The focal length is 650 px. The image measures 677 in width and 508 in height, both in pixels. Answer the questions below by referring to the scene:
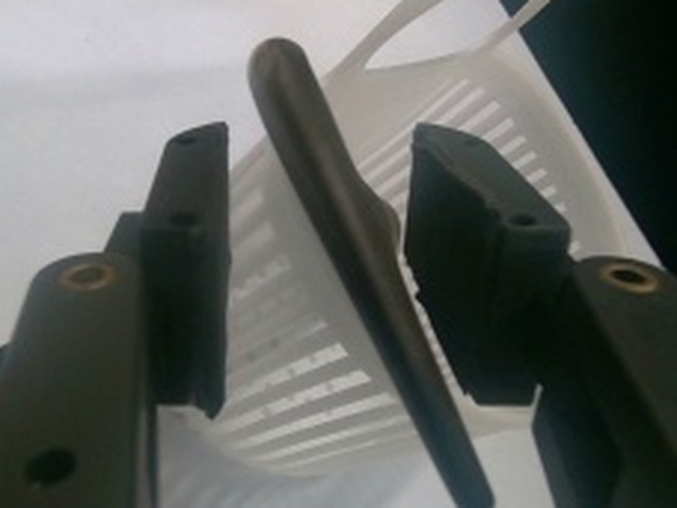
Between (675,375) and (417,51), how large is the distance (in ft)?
1.143

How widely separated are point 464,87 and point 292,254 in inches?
4.95

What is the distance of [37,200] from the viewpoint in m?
0.185

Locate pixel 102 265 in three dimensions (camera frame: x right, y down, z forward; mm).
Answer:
(-30, 2, 79)

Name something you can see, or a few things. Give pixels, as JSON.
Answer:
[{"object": "black utensil handle", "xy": [348, 254]}]

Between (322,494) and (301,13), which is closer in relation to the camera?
(322,494)

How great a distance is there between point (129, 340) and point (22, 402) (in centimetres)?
1.2

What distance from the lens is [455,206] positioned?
0.327 ft

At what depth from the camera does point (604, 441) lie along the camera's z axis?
7.2cm

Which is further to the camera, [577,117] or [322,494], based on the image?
[577,117]

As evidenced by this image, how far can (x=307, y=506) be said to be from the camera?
7.97 inches

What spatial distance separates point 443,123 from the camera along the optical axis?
234 millimetres

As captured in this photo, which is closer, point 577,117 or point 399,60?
point 399,60

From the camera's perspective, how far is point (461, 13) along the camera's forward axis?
0.459 metres

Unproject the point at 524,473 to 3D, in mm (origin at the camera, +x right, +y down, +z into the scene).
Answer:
(77, 93, 281)

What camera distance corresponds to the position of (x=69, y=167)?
19.8 centimetres

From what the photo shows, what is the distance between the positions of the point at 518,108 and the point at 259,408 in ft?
0.447

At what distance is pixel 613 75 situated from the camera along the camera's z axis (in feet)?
1.700
